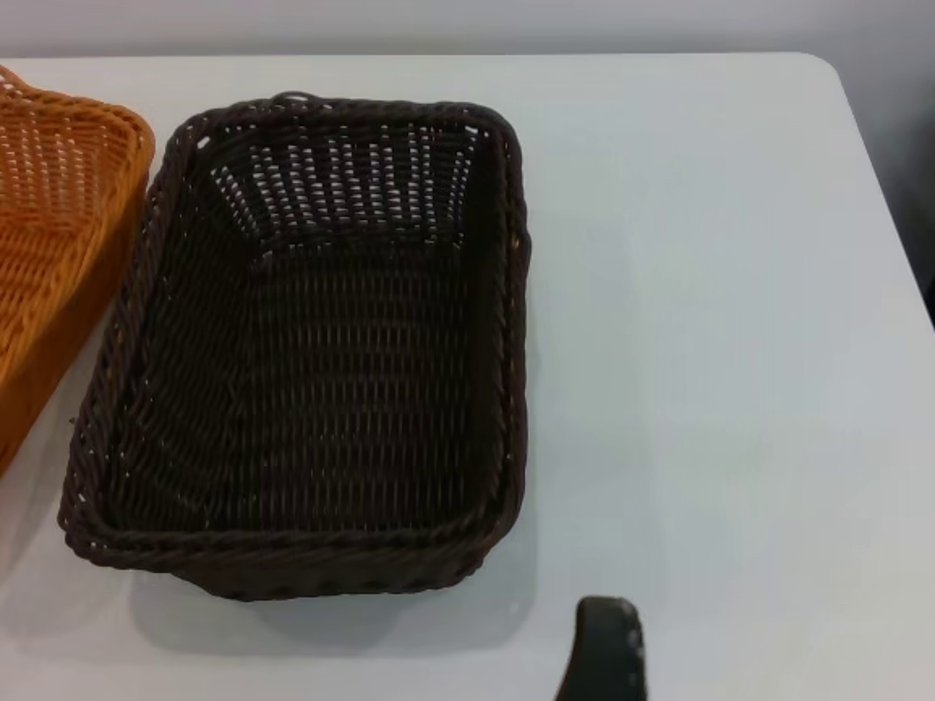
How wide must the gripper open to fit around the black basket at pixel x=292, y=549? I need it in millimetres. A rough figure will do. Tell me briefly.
203 mm
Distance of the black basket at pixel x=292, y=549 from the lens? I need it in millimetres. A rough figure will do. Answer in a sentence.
I'd estimate 417 mm.
